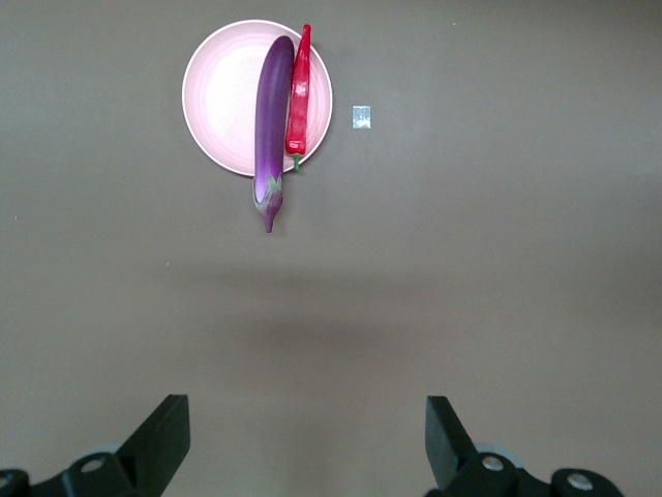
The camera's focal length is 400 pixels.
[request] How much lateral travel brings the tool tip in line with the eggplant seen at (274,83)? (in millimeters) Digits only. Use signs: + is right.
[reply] -64
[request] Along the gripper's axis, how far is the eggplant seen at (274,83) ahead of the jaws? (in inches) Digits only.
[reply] 13.8
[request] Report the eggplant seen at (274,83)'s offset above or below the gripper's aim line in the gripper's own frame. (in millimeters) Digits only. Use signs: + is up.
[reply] 242
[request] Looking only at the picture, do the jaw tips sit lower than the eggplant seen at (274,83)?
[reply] yes
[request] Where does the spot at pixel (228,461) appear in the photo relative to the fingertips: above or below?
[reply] below
